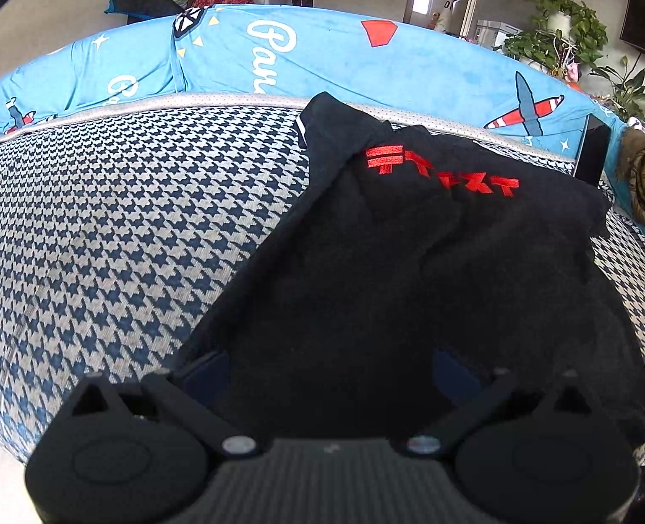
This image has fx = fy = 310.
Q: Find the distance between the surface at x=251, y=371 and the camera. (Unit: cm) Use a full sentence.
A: Looking through the camera, the surface at x=251, y=371 is about 17.9 cm away.
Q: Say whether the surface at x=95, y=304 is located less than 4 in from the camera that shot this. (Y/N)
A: N
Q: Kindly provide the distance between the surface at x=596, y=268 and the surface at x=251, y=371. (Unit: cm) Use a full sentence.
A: The surface at x=596, y=268 and the surface at x=251, y=371 sit about 37.4 cm from each other.
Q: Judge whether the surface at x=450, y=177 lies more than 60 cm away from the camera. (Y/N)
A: N
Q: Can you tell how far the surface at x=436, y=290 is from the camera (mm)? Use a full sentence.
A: Relative to the camera, the surface at x=436, y=290 sits at a depth of 229 mm.
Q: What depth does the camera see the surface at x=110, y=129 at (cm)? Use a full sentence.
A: The depth of the surface at x=110, y=129 is 39.9 cm.
